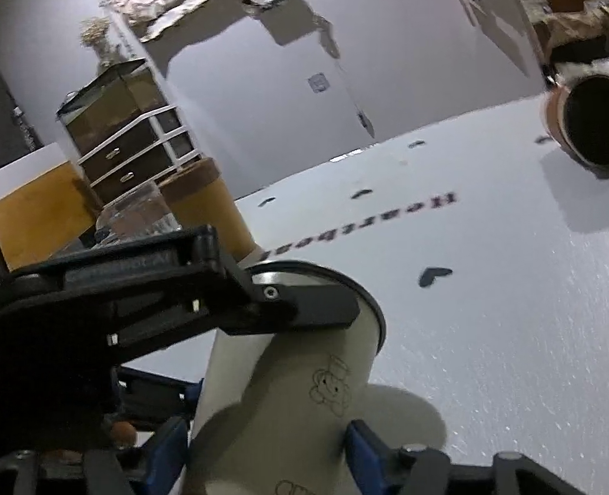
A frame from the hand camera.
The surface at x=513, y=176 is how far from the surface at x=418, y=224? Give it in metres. 0.11 metres.
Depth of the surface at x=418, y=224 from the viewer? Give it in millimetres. 368 millimetres.
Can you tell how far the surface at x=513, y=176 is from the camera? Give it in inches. 15 inches.
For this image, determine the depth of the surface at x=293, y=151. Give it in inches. 54 inches.
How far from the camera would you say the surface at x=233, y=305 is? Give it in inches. 5 inches.
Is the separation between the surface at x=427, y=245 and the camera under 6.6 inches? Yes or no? No.
